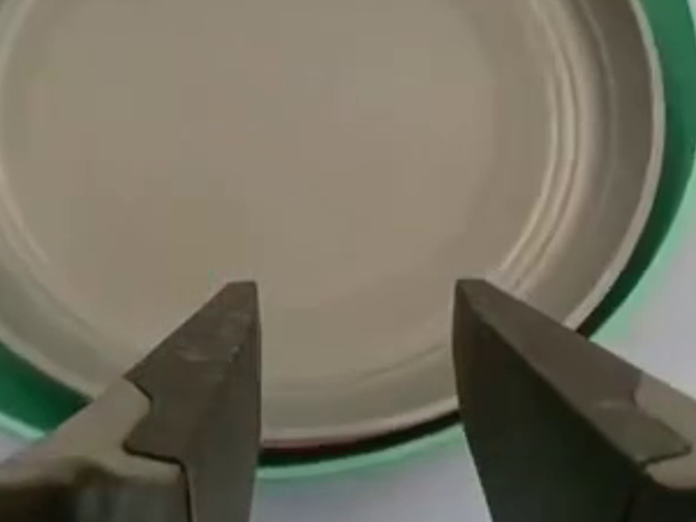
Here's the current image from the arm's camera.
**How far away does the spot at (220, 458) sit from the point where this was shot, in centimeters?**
7.8 cm

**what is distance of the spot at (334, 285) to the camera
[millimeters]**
200 mm

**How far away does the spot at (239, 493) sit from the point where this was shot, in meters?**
0.095 m

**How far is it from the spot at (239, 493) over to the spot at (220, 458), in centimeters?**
1.9 cm

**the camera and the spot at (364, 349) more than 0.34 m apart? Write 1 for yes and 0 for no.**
0

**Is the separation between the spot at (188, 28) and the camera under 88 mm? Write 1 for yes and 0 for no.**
0

